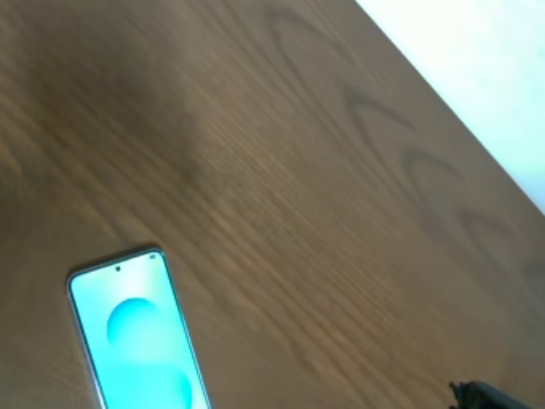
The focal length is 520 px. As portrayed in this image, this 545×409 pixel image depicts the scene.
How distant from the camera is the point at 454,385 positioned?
0.53m

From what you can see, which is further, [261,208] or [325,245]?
[325,245]

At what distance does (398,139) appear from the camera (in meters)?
0.55

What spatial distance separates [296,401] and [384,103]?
30.7cm

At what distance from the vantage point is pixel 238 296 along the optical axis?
39.0cm

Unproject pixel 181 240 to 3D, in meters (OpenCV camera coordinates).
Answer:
(-0.066, 0.026, 0.367)

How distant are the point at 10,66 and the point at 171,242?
6.14 inches

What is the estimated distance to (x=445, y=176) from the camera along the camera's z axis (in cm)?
59.3

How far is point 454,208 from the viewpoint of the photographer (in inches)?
23.36

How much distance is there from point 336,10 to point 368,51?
2.09 inches

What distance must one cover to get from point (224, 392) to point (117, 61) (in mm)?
248

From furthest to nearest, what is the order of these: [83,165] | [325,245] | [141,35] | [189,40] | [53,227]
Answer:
[325,245] > [189,40] > [141,35] > [83,165] > [53,227]

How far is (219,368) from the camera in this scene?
0.37 metres

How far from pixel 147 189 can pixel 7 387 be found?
15.6cm

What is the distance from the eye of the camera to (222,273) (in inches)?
15.13

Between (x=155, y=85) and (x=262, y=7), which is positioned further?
(x=262, y=7)

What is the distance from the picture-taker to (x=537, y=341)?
65.6 cm

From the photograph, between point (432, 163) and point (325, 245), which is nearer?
point (325, 245)

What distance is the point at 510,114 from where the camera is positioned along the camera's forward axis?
0.61 m

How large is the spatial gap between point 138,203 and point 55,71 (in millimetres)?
103

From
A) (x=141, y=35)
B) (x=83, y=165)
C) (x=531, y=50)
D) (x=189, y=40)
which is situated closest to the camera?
(x=83, y=165)

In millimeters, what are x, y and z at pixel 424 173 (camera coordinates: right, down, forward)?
(154, -32, 569)

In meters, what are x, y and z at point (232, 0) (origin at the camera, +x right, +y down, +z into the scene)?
(-0.035, -0.170, 0.441)
